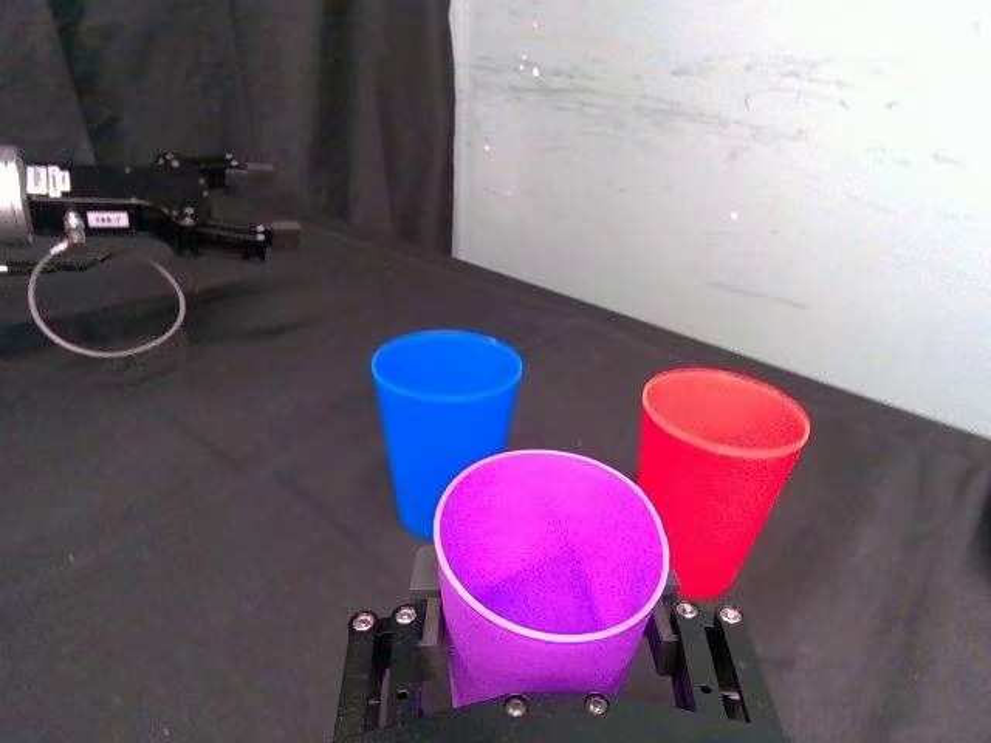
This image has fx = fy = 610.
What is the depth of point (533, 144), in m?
0.88
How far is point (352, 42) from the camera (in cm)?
84.0
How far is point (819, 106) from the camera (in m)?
0.64
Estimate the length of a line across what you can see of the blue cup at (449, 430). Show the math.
True size ~ 5.3 cm
Endpoints: (386, 442), (510, 420)
Size in the image = sqrt((510 - 386)**2 + (442 - 420)**2) = 126 px
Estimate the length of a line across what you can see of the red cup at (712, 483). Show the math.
True size ~ 5.4 cm
Endpoints: (640, 447), (769, 512)
Size in the image = sqrt((769 - 640)**2 + (512 - 447)**2) = 144 px
